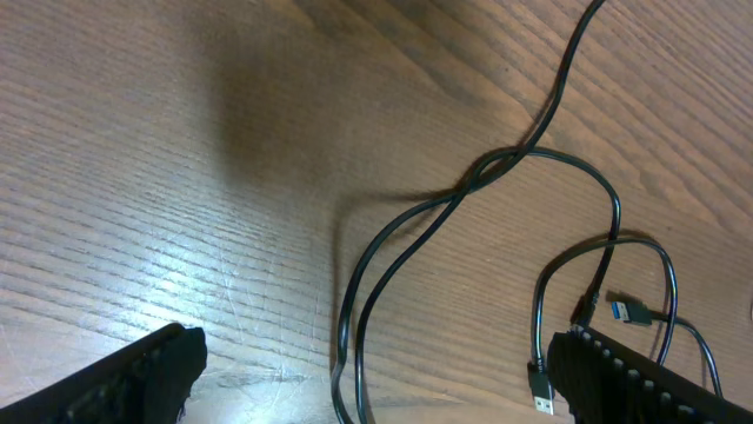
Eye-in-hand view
Find the gripper displacement, left-right and up-down in the camera view, that aligns it with the small plug at pixel [542, 392].
(a) left: 116 mm, down: 159 mm
(b) right: 116 mm, down: 159 mm
(c) left: 116 mm, up: 159 mm
(d) right: 116 mm, up: 159 mm
(b)

Moving forward 190 mm along where it's aimed, does the hand stay short of the small plug at pixel [542, 392]?
(a) No
(b) Yes
(a)

